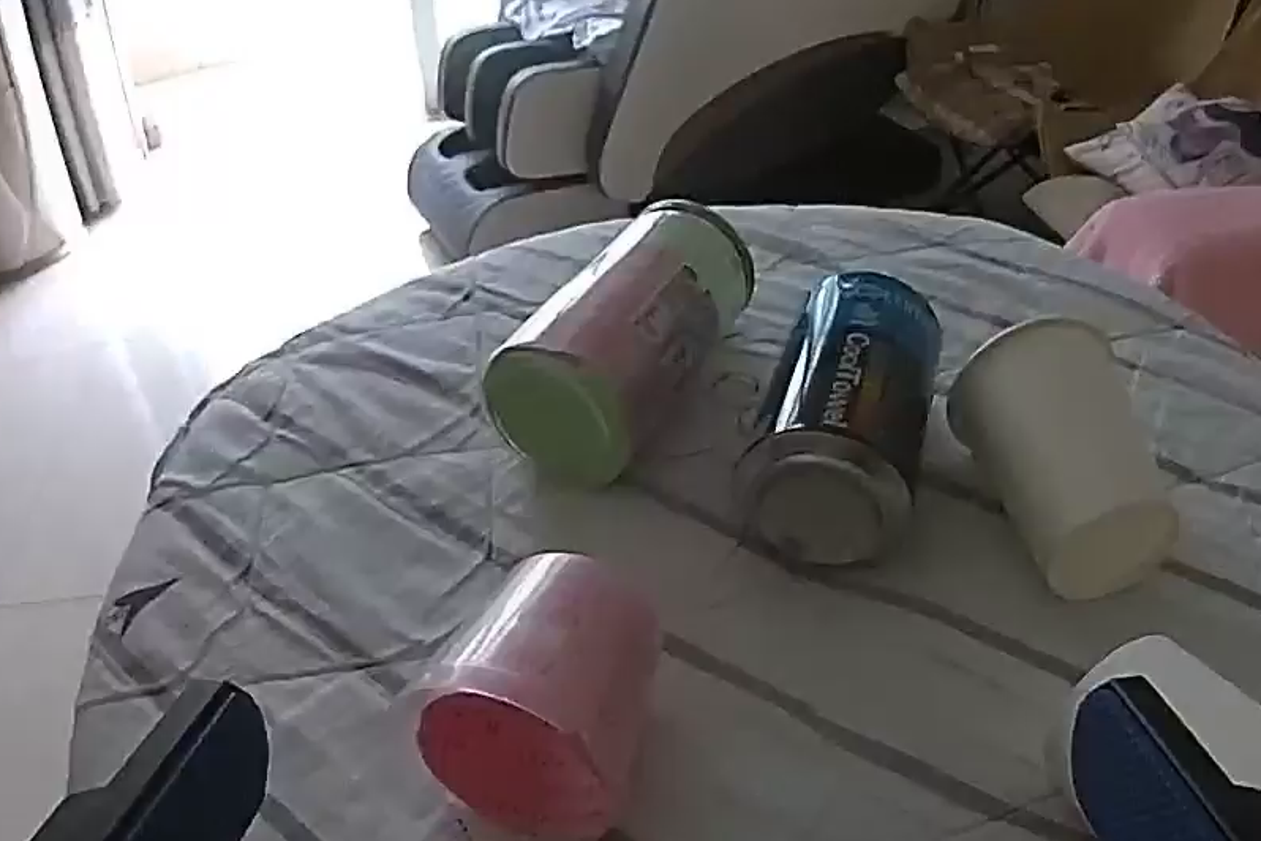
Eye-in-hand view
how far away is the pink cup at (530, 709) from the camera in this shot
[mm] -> Depth: 231 millimetres.
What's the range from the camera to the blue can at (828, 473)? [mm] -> About 318 millimetres from the camera.
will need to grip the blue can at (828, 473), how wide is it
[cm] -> I'd put it at 5.7 centimetres.
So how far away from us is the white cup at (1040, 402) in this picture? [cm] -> 32.9 centimetres from the camera.
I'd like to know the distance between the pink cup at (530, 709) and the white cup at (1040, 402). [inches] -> It comes to 8.2 inches.
